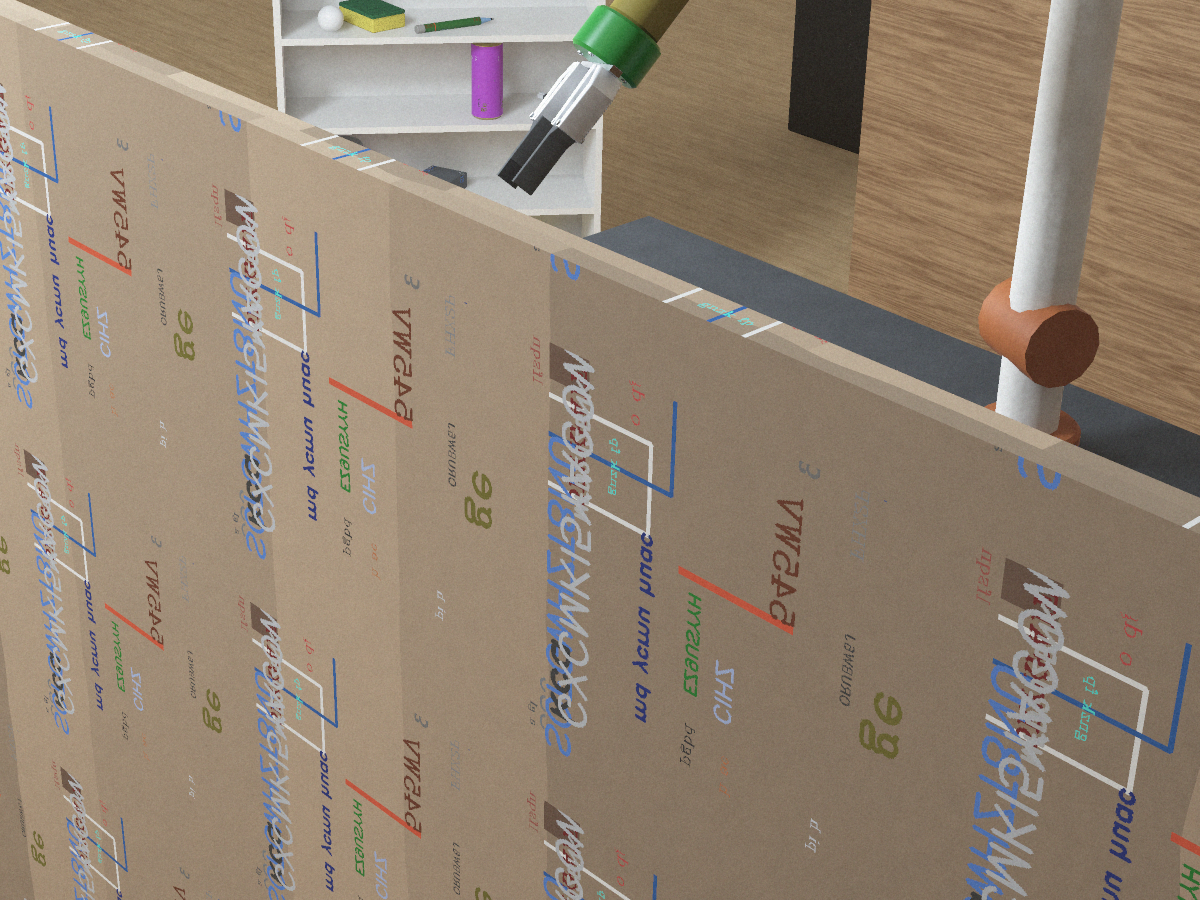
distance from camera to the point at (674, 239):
2.39 meters
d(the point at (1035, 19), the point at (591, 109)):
2.02 meters
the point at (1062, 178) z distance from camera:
1.79 meters
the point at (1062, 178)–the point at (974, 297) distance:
1.92 meters
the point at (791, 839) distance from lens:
0.84 meters
